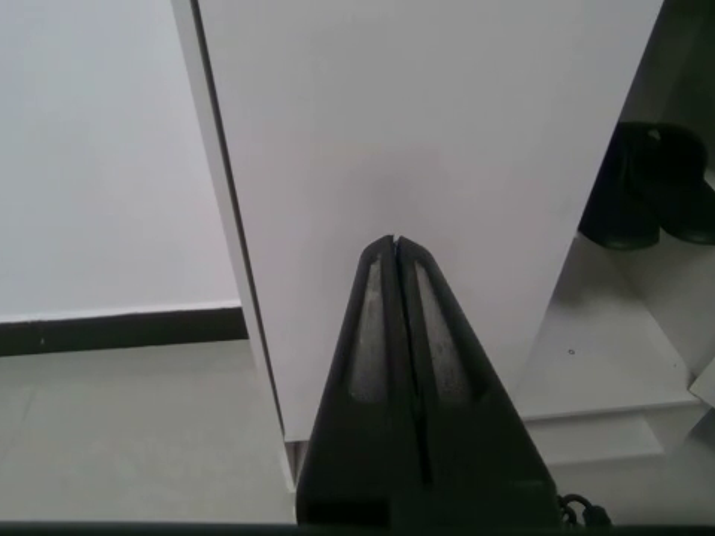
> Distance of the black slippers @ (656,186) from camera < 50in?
yep
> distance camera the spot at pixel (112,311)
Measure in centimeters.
The depth is 82.1cm.
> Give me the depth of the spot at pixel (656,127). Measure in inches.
The spot at pixel (656,127) sits about 22.9in away.
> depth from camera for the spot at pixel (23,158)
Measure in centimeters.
63.8cm from the camera.
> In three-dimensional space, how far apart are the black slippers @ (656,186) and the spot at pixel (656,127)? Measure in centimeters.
Roughly 8.8cm.
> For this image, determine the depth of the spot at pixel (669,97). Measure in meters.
The camera is 0.676m from the spot at pixel (669,97).
